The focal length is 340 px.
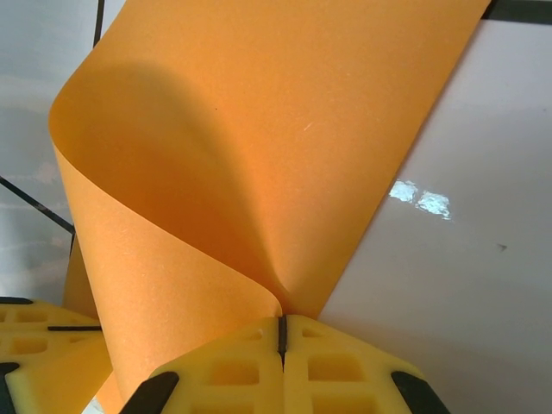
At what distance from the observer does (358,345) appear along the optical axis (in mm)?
73

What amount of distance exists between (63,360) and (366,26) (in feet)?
0.44

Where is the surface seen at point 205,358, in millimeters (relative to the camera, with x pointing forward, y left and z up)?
(69, 14, -30)

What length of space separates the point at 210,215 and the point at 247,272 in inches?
0.79

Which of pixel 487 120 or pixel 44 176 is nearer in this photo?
pixel 487 120

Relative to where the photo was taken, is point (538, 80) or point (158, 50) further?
point (158, 50)

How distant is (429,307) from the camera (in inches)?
2.98

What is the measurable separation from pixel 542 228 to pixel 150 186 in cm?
10.1

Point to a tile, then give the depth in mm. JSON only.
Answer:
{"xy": [448, 260], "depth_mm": 73}

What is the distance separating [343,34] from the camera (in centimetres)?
7.7

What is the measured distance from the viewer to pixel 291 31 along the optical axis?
0.274ft

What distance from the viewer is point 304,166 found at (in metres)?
0.09

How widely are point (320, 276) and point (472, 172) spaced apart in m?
0.04

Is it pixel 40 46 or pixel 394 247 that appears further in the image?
pixel 40 46

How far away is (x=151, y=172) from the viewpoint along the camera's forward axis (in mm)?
108

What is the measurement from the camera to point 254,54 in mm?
89

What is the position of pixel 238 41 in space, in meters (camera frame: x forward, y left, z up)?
(0.091, 0.010, 0.045)

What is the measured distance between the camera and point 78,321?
13.6 centimetres
